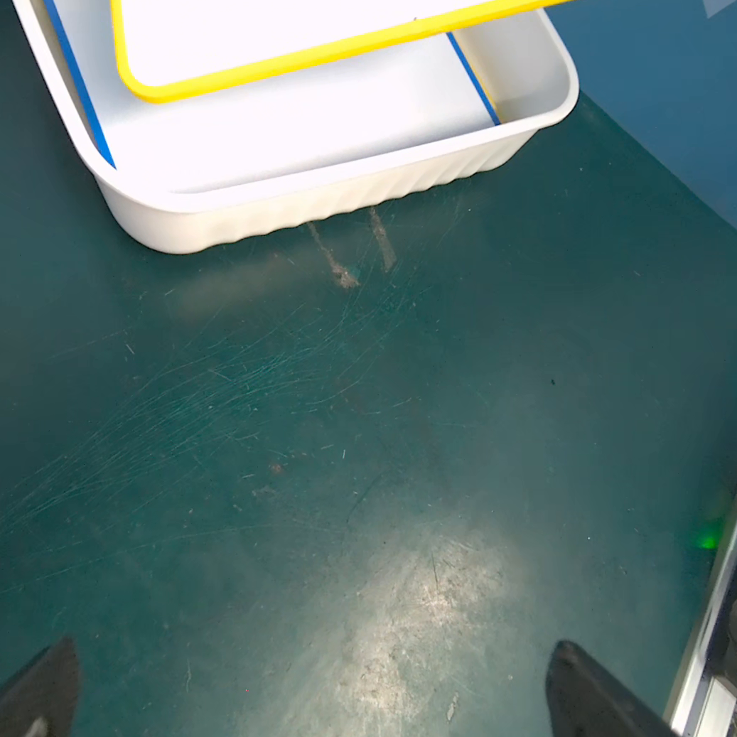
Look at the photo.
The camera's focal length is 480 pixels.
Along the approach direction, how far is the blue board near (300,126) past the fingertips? 307 mm
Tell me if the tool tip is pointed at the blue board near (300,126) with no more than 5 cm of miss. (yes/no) No
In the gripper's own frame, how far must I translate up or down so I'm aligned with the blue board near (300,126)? Up: 83 mm
